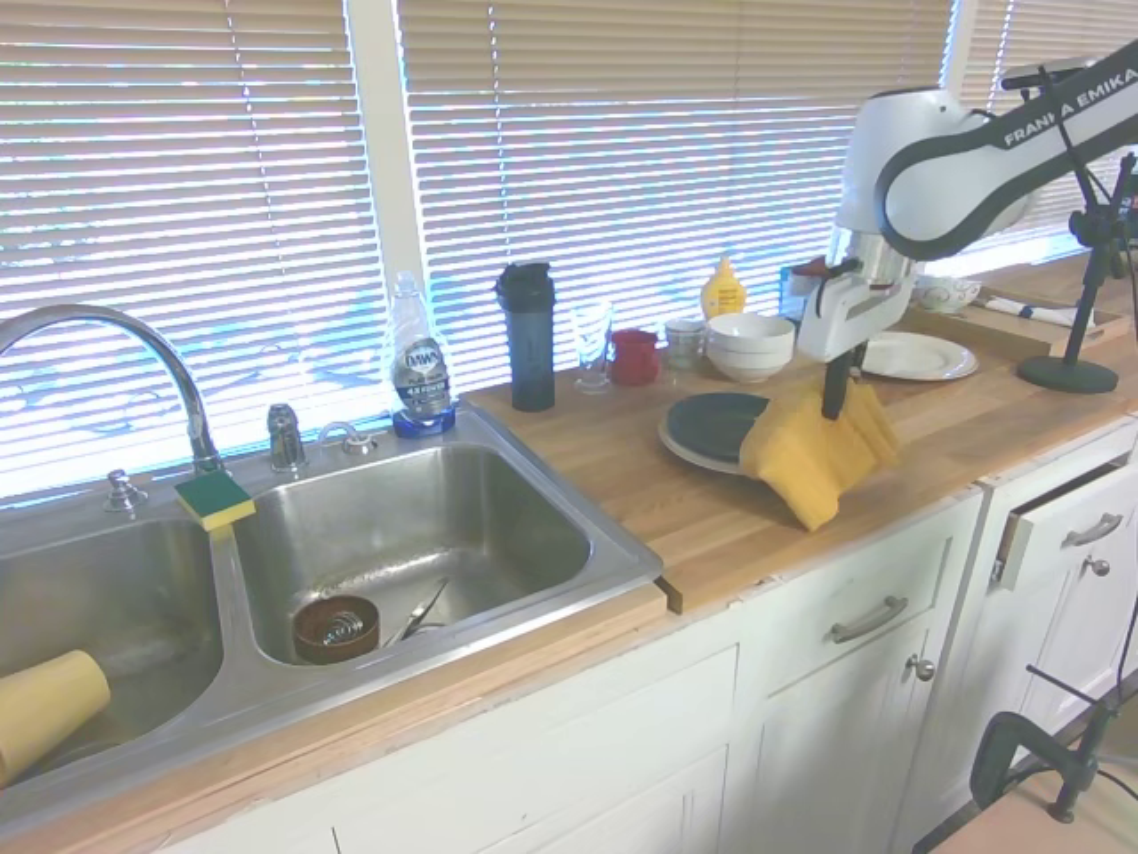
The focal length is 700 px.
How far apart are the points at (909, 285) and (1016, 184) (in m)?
0.278
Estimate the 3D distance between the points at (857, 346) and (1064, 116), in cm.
31.6
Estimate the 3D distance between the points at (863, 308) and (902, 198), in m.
0.178
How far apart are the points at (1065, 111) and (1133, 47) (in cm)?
5.0
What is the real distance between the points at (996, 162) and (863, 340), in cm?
27.8
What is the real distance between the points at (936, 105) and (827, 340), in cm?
23.3
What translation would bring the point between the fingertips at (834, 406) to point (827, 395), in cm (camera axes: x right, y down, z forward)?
-1.2, -1.2, -1.0
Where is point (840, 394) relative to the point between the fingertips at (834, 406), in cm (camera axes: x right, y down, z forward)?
-0.3, -1.4, -2.5
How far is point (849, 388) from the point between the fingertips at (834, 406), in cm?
2.9
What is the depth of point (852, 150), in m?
0.700
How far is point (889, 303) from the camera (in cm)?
80.1
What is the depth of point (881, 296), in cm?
78.2
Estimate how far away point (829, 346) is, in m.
0.726
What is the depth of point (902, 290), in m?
0.814
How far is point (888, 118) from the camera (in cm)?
66.3
